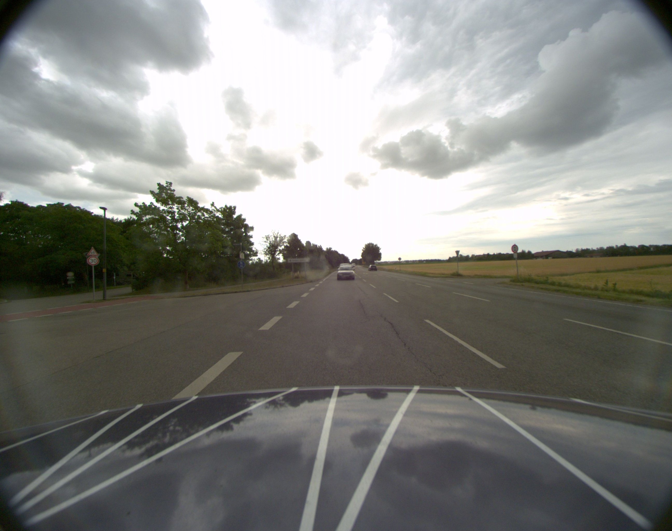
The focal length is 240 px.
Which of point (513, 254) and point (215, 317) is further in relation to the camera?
point (513, 254)

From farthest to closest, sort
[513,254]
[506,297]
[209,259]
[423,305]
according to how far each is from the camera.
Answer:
[209,259], [513,254], [506,297], [423,305]

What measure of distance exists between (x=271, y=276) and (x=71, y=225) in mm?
26993

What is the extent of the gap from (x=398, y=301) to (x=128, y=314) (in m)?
11.6

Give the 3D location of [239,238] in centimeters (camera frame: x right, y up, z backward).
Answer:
(-1250, 375, -3004)

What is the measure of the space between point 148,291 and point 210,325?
19.3m

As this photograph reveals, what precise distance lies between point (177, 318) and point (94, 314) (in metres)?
5.12

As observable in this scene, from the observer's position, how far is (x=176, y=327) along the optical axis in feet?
23.2

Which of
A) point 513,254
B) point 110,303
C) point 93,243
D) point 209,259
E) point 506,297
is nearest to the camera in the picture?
point 506,297

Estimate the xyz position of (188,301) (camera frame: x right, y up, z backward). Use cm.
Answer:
(-865, -191, -1373)

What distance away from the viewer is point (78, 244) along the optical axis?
31.6m

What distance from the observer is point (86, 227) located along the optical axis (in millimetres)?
32443

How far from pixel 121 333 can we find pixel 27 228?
5369cm

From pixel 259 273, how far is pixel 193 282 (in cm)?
1044

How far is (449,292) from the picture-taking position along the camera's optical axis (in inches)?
514

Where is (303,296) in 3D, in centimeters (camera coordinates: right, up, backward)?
(-182, -152, -1253)

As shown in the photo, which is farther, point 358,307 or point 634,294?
point 634,294

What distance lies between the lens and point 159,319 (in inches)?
332

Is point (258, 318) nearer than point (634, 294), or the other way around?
point (258, 318)

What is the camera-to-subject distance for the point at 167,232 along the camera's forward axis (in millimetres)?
22533

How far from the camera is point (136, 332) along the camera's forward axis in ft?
22.1

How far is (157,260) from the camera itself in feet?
75.6

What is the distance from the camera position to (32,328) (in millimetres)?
8180
